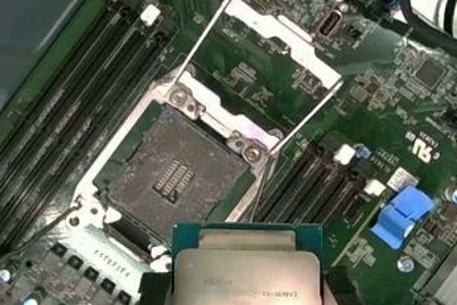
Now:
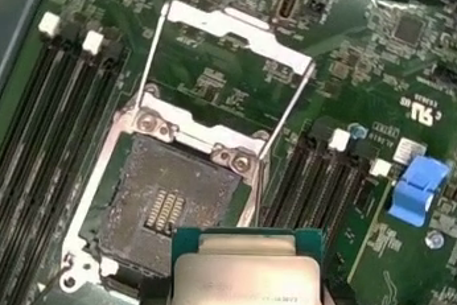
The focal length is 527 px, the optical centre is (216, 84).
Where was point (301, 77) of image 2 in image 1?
[327, 91]
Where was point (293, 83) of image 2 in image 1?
[316, 95]
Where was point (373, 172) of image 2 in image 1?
[367, 190]
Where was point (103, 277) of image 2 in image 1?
[105, 224]
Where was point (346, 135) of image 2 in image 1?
[351, 152]
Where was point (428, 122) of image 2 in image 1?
[426, 159]
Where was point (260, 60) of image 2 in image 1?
[293, 67]
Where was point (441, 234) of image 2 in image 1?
[413, 261]
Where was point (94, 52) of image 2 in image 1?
[149, 23]
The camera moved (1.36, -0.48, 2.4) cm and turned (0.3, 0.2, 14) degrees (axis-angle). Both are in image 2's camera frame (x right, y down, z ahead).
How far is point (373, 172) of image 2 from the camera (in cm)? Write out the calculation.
Same point in image 1: (367, 190)
Lens distortion: small
Corrected for the turn = (367, 190) rotated by (-0.3, -0.2, -14) degrees = (387, 153)
Shift in y = 153 − 172 = -19 px
Pixels from centre = 153 − 84 = 69 px
Depth = (focal length × move down − pixels from centre × move ahead) / shift = (527 × (-0.48) − 69 × 2.4) / (-19) = (-252.96 − 165.6) / (-19) = -418.56 / (-19) = 22.0 cm
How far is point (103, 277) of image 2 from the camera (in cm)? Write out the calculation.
Same point in image 1: (105, 224)
Lens distortion: small
Corrected for the turn = (105, 224) rotated by (-0.3, -0.2, -14) degrees = (141, 250)
Shift in x = 141 − 103 = 38 px
Pixels from centre = 141 − 216 = -75 px
Depth = (focal length × move right − pixels from centre × move ahead) / shift = (527 × 1.36 − (-75) × 2.4) / 38 = (716.72 − (-180)) / 38 = 896.72 / 38 = 23.6 cm
